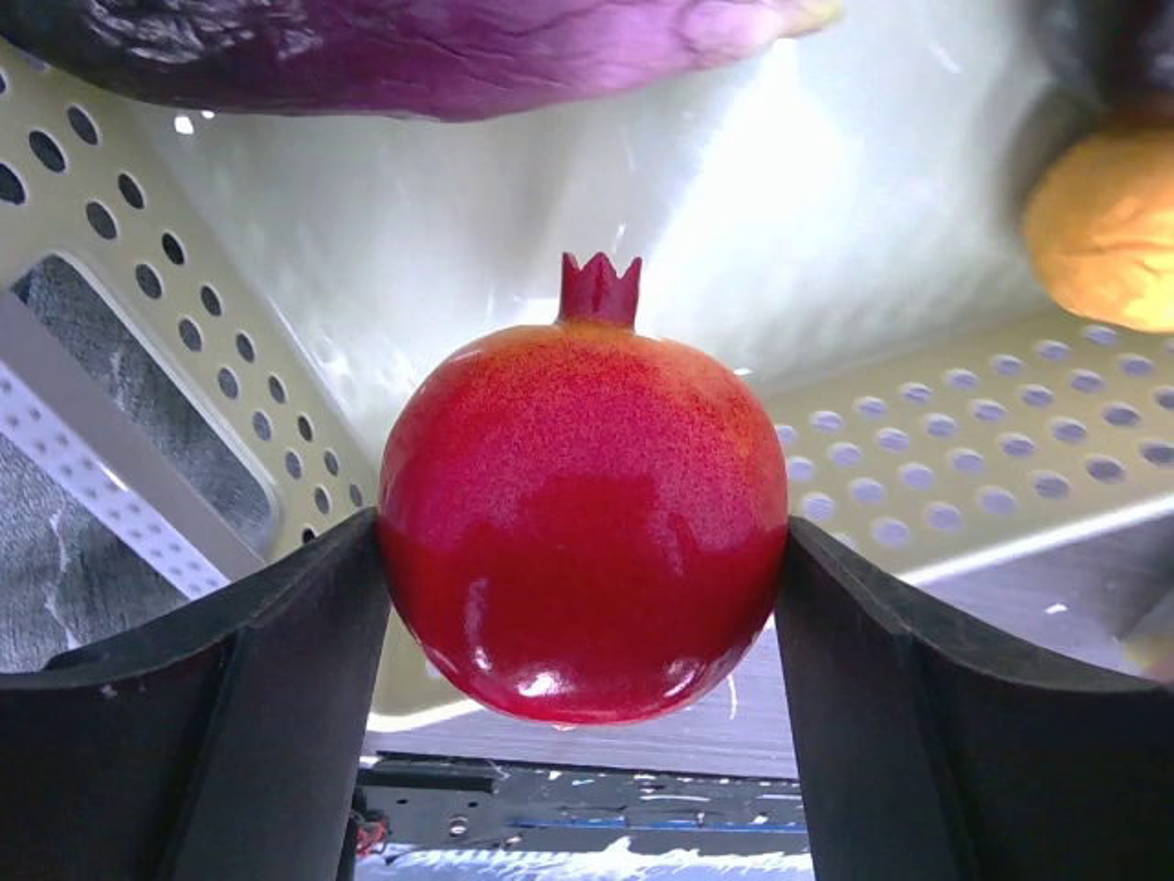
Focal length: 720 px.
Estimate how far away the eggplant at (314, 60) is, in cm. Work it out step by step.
Physical size ≈ 13.5 cm
Edges: (41, 60), (736, 60)
Size in the image = 736 − 41 = 695 px
Distance = focal length × physical size / size in the image = 720 × 13.5 / 695 = 14.0 cm
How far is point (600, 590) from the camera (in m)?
0.108
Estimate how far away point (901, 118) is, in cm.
19.1
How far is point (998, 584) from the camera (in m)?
0.346
